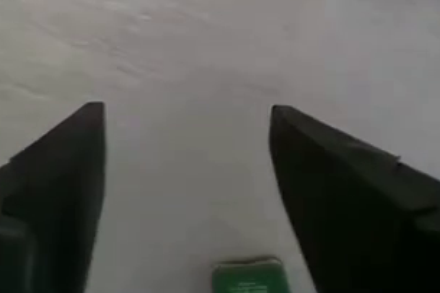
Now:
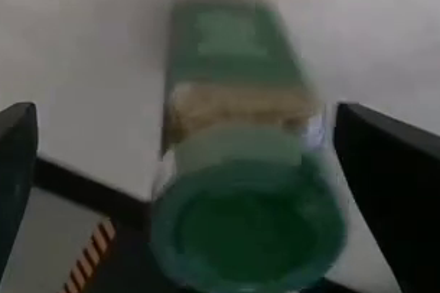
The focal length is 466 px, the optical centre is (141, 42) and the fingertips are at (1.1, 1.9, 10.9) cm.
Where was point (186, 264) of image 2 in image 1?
out of view
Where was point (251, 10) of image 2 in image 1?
[271, 271]
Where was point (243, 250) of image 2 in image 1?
out of view
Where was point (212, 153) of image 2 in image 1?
out of view
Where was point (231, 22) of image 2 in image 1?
[254, 287]
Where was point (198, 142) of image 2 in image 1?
out of view
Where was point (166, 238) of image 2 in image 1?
out of view
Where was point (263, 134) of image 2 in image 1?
out of view
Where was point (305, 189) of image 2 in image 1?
out of view
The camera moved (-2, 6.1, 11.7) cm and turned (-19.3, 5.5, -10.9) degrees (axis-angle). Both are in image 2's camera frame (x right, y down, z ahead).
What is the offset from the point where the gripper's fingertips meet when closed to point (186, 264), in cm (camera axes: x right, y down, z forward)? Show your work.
In image 1: out of view, so can't triangulate
Depth ≈ 10.5 cm
Right of the camera = (x − centre x) × depth ÷ focal length = (186 − 141) × 10.5 ÷ 466 = 1.0 cm
Down from the camera = (y − centre y) × depth ÷ focal length = (264 − 42) × 10.5 ÷ 466 = 5.0 cm
Offset = (right, down, depth) − fingertips = (1.0, 5.0, 10.5) − (1.1, 1.9, 10.9) = (-0.1, 3.1, -0.4) cm
Would the fingertips close on that exact spot? no
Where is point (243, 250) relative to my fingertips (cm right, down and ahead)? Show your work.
In image 1: out of view, so can't triangulate
Depth ≈ 10.5 cm
Right of the camera = (x − centre x) × depth ÷ focal length = (243 − 141) × 10.5 ÷ 466 = 2.3 cm
Down from the camera = (y − centre y) × depth ÷ focal length = (250 − 42) × 10.5 ÷ 466 = 4.7 cm
Offset = (right, down, depth) − fingertips = (2.3, 4.7, 10.5) − (1.1, 1.9, 10.9) = (1.2, 2.8, -0.4) cm
Would the fingertips close on that exact spot? no
